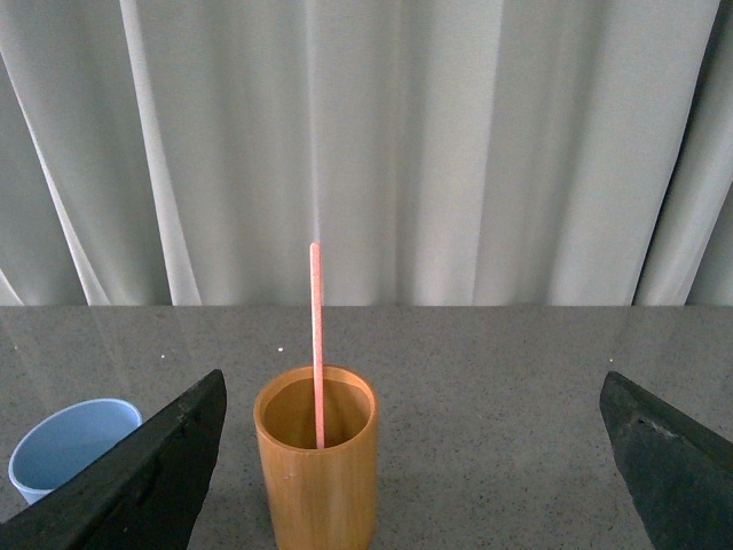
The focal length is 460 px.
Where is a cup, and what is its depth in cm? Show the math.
Pixel: (322, 489)
Endpoints: (260, 457), (376, 457)
Size in the image = 376 - 260 = 116 px
Physical size ~ 7.5 cm
Distance = focal length * physical size / size in the image = 460 * 7.5 / 116 = 29.7 cm
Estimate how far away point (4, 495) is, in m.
0.388
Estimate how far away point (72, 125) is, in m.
0.512
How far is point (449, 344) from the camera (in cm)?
56.4
